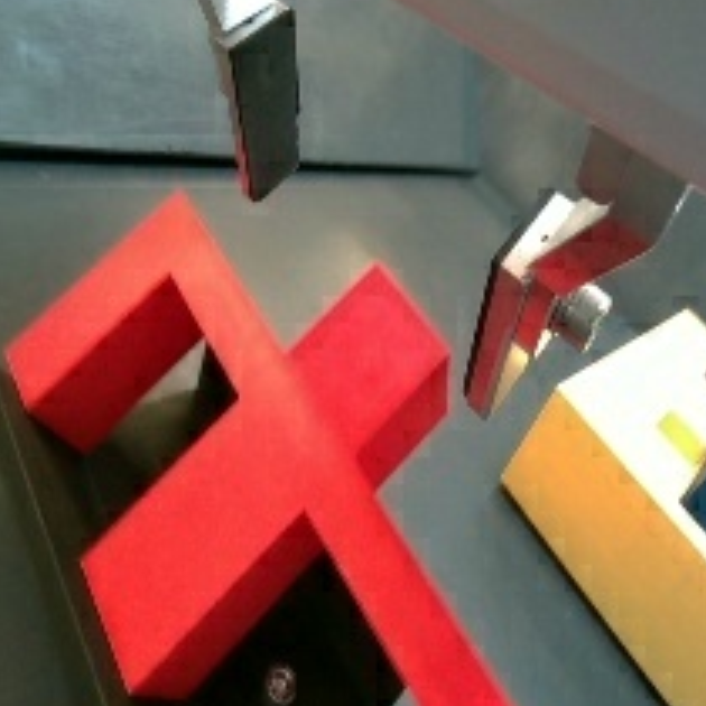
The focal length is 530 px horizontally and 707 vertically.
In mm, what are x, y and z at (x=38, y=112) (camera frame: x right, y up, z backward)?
(-164, 94, -270)

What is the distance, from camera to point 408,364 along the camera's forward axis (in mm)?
137

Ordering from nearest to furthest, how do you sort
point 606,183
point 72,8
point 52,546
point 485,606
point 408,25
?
point 606,183
point 52,546
point 485,606
point 72,8
point 408,25

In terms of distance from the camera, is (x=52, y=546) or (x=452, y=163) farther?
(x=452, y=163)

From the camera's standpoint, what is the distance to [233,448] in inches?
5.33

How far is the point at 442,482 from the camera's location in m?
0.257

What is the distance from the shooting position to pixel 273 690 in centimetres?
15.0

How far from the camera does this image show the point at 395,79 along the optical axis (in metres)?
0.481

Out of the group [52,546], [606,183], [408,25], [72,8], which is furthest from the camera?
[408,25]

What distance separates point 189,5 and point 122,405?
0.806 ft

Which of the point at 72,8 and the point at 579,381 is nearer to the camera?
the point at 579,381

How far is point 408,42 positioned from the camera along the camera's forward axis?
500mm

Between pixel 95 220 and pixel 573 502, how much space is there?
0.258 meters

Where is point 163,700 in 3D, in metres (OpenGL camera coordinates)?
(-0.050, -0.069, -0.134)

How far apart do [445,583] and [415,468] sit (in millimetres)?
47

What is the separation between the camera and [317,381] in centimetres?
13.9

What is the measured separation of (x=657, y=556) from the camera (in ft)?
0.725

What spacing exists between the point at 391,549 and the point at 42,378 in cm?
11.1

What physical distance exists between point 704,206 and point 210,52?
40.7 centimetres

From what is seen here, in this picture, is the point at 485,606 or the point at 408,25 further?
the point at 408,25

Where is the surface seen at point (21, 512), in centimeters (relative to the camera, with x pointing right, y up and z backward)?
(-8.2, -3.0, -12.6)

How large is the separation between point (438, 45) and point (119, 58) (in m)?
0.336

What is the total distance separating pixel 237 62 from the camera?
138mm
